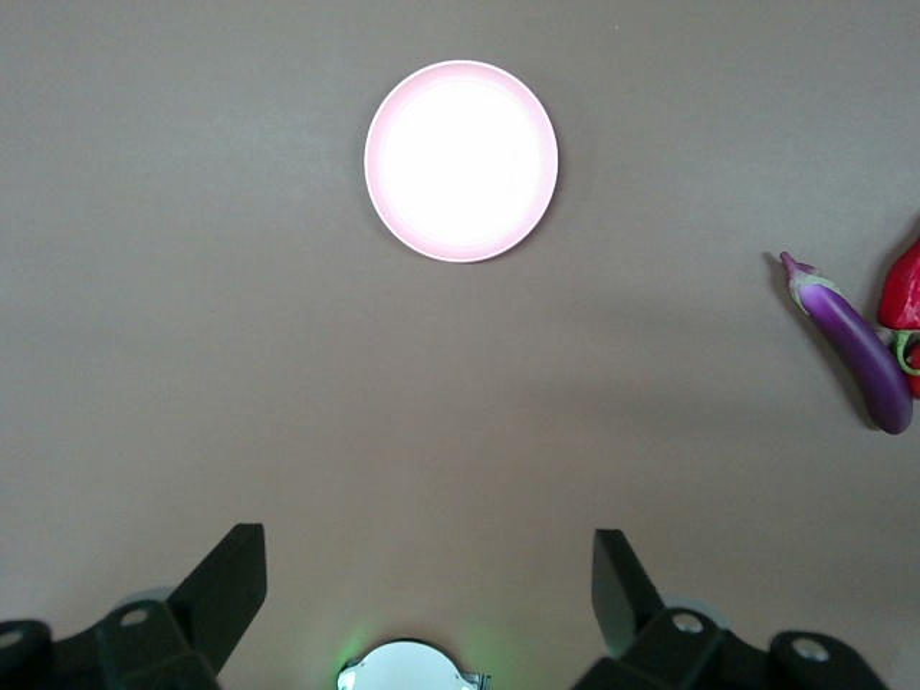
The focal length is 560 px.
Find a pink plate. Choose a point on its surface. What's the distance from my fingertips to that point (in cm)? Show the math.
Where the fingertips would meet: pixel (429, 561), depth ≈ 16.4 cm
Pink plate: pixel (462, 157), depth ≈ 58.5 cm
Forward = object depth - fingertip depth = 58.5 - 16.4 = 42.1 cm
Right of the fingertips ≈ 0.8 cm
Down from the fingertips ≈ -26.6 cm
Distance = √(forward² + right² + down²) = √(42.1² + 0.8² + (-26.6)²) = 49.8 cm
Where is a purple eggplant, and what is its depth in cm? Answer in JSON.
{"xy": [851, 337], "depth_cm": 58.2}
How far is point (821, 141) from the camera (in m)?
0.572
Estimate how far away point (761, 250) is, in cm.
59.9
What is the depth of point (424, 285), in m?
0.623
